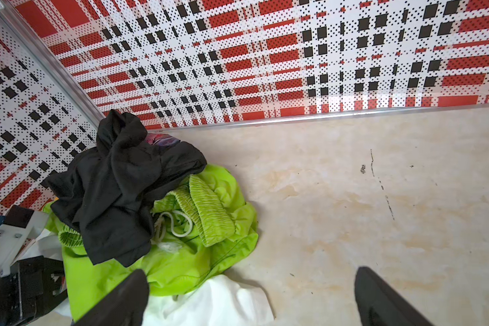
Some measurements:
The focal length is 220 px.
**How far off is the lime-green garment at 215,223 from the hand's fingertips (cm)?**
Distance is 24.5 cm.

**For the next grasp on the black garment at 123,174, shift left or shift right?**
For the black garment at 123,174, it's left.

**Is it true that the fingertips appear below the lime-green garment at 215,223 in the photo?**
Yes.

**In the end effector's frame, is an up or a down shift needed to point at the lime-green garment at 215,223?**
The gripper should go down.

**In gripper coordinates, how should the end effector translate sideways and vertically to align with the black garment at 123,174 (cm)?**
You'd move 17.2 cm to the left and 6.8 cm down.

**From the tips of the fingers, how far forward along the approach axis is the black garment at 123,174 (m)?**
About 0.198 m.

